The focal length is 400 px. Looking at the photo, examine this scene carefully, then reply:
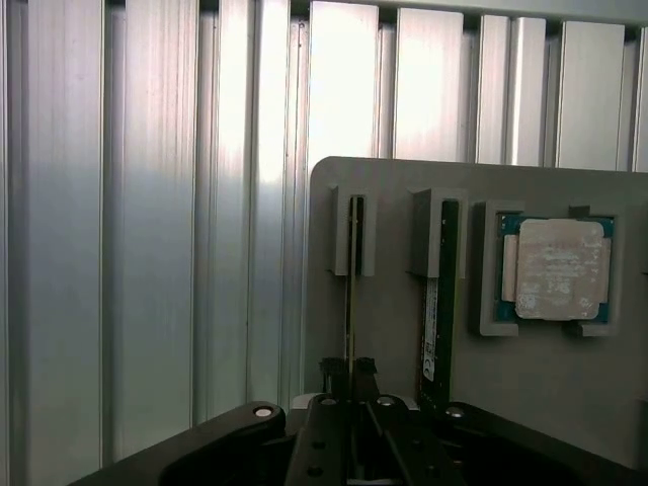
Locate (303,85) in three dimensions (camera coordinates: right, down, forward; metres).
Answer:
(-0.009, -0.074, 0.181)

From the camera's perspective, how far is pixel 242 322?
18.0 cm

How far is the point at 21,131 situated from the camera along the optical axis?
17.0cm

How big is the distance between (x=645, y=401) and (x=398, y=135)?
0.173 m

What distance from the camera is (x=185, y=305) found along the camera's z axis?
17.8cm

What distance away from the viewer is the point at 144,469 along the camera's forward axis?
0.077m

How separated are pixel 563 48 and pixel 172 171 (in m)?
0.191

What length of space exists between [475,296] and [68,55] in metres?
0.206

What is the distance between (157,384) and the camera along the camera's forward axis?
178 mm

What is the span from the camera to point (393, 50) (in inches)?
7.25

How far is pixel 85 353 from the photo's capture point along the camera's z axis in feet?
0.574

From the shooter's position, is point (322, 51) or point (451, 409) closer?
point (451, 409)

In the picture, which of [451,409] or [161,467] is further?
[451,409]

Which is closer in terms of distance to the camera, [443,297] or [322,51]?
[443,297]

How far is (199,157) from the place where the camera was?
177 millimetres

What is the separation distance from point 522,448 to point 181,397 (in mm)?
144

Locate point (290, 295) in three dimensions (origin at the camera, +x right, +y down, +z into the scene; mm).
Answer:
(-15, 21, 181)

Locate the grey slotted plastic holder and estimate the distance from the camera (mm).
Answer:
(389, 334), 177 mm
